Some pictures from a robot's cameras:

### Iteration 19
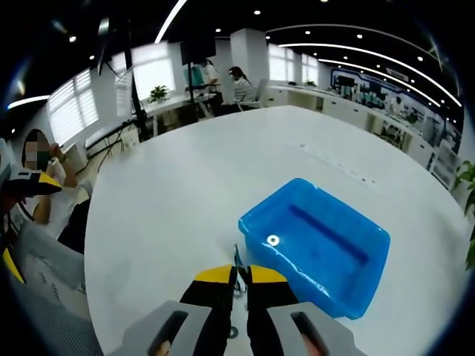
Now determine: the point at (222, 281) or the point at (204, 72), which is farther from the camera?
Looks like the point at (204, 72).

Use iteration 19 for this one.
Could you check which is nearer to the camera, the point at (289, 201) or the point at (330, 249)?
The point at (330, 249).


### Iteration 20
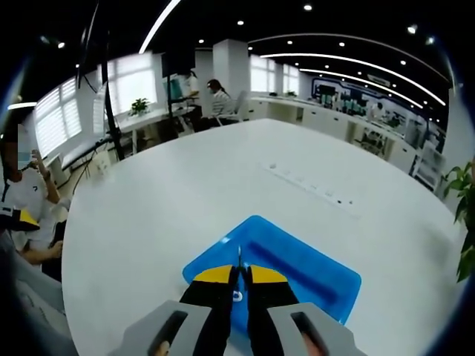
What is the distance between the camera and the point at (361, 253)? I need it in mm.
Looks like 192 millimetres.


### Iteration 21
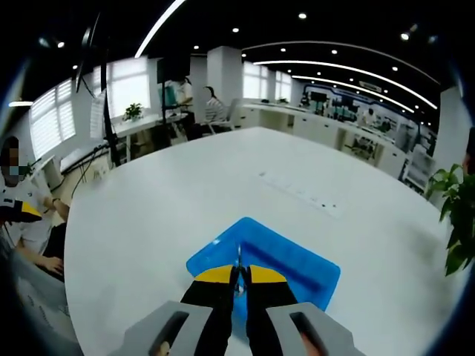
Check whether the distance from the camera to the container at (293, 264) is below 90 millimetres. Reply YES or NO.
NO.

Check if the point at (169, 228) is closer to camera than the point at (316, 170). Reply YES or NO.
YES.

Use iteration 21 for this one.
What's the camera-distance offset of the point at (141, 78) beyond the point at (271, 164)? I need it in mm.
2030 millimetres farther.

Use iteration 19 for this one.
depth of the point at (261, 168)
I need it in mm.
Depth: 334 millimetres.

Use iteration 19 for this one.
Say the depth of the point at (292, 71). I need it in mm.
Approximately 3946 millimetres.

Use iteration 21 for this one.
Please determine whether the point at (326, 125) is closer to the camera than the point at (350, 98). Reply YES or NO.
YES.

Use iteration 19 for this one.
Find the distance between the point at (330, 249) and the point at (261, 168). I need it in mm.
Looks like 216 millimetres.

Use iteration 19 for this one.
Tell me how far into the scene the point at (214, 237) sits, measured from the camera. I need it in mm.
I'd say 210 millimetres.

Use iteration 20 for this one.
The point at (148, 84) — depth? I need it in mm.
It's 2743 millimetres away.

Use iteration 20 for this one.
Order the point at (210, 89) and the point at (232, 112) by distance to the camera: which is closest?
The point at (210, 89) is nearer.

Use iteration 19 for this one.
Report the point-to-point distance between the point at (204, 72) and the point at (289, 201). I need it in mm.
About 1742 millimetres apart.

